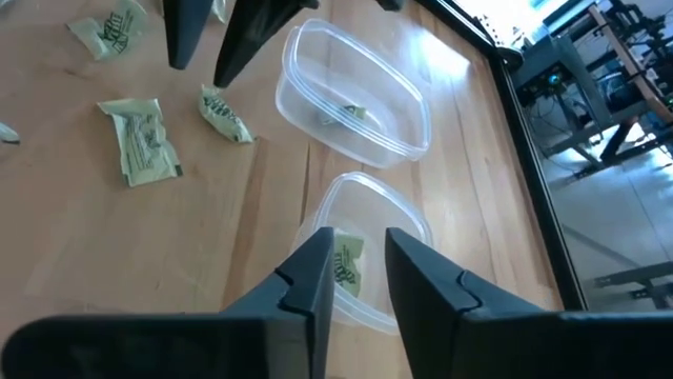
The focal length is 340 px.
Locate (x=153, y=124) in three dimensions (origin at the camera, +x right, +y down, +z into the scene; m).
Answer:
(-0.113, -0.039, 0.210)

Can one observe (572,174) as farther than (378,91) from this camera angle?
Yes

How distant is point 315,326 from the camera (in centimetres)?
6.2

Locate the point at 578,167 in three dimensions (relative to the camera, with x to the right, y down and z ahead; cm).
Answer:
(237.1, -19.1, 332.3)

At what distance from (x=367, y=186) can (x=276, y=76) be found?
142 millimetres

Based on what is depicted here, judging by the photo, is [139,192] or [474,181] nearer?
[139,192]

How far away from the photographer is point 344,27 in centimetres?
39.9

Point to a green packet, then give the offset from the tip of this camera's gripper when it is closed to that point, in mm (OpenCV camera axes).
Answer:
(345, 261), offset (-4, 29, 114)

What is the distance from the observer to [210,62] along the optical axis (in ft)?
0.864

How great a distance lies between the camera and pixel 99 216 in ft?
0.580

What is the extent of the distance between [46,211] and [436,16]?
62.2 cm

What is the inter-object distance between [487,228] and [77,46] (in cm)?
39.8

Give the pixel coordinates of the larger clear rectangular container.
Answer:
[352, 95]

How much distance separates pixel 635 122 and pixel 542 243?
3455 mm

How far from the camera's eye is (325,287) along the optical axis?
74 mm

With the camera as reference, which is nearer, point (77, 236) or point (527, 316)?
point (527, 316)

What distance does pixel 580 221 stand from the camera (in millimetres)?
2852

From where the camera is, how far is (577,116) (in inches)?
124.52

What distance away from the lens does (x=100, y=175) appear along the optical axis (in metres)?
0.185
